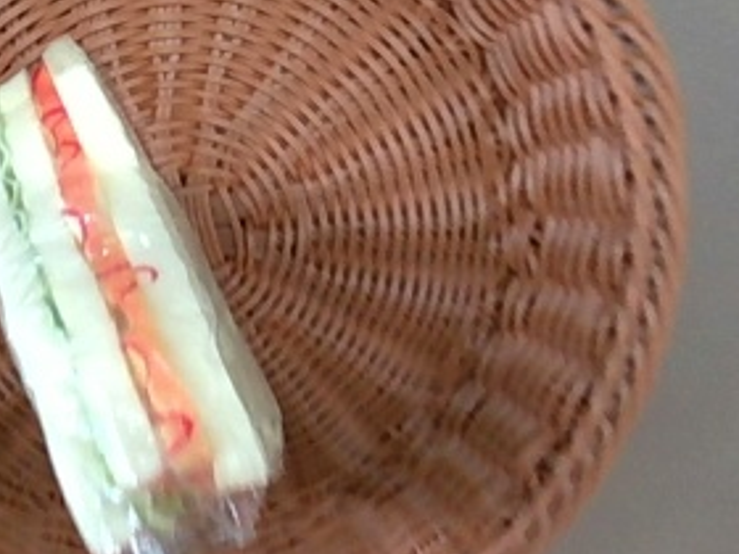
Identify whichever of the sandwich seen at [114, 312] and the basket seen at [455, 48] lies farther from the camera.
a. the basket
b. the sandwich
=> a
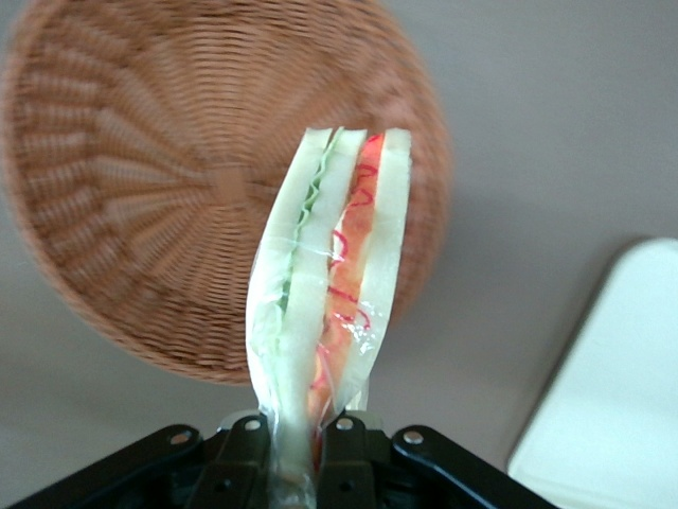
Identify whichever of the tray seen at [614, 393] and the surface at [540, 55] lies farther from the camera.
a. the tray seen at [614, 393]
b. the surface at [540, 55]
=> a
